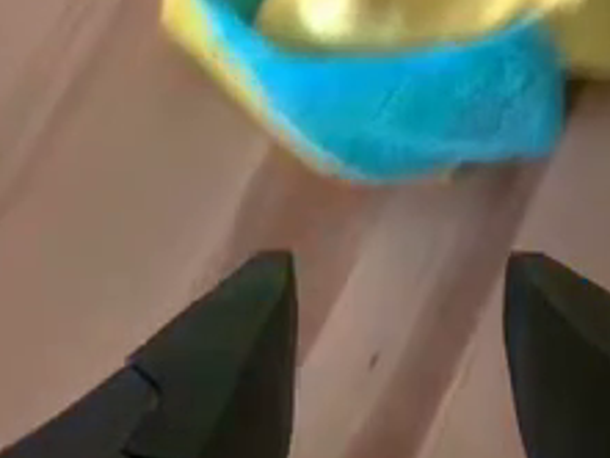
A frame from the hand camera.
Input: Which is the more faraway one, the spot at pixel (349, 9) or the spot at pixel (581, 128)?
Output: Probably the spot at pixel (581, 128).
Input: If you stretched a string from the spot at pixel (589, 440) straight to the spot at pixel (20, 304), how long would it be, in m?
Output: My estimate is 0.238 meters.
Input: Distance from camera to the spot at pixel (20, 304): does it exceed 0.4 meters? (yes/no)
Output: no
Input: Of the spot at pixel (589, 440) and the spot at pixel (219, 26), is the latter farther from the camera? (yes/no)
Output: yes
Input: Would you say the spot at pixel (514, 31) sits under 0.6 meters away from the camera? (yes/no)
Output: yes
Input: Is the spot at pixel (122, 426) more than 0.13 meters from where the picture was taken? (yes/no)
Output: no
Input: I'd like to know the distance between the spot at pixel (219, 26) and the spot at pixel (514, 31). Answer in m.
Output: The distance is about 0.081 meters.
